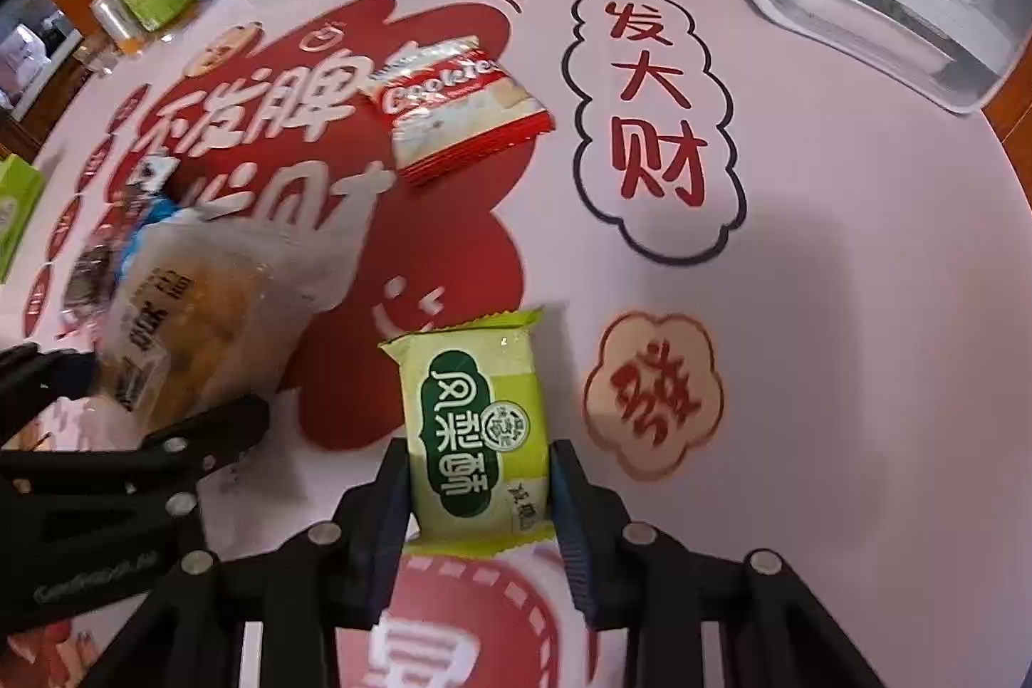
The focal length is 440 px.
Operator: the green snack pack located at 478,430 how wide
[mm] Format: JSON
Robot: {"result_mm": 37}
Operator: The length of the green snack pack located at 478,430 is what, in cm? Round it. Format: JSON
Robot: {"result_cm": 6}
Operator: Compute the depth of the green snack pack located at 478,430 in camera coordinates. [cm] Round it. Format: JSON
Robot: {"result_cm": 11}
